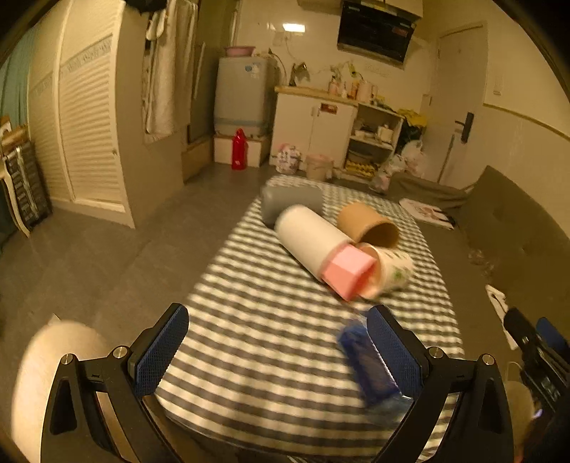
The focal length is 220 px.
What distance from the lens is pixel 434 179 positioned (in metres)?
1.512

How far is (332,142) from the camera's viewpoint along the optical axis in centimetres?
184.3

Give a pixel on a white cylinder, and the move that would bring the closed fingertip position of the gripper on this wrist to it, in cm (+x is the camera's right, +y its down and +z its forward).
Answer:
(307, 236), offset (4.1, -4.4, 15.4)

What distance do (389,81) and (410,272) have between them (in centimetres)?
241.8

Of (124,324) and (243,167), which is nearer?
(124,324)

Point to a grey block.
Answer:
[290,203]

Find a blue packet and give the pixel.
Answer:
[371,367]

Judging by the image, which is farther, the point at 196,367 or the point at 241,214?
the point at 241,214

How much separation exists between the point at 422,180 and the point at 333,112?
1069mm

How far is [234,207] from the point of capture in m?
1.394

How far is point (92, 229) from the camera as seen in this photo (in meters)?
1.031

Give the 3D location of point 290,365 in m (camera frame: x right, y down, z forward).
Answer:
(0.014, 0.126, 0.200)

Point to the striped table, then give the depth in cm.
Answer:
[267,342], 21.9 cm

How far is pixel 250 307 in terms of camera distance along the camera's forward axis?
0.254 meters

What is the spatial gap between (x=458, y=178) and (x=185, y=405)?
1880 millimetres

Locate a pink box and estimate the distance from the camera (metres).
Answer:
(347,272), 0.244 metres

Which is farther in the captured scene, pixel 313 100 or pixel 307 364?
pixel 313 100

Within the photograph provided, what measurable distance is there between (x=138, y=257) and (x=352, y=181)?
1909 mm

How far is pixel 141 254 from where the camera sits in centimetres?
95.9

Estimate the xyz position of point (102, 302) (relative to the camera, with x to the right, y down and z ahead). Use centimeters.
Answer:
(-75.8, 25.6, 70.0)

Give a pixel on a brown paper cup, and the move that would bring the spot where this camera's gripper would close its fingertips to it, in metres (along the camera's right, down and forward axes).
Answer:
(368, 224), offset (0.129, -0.061, 0.156)

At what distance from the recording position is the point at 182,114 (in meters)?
1.205

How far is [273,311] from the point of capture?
0.253 m
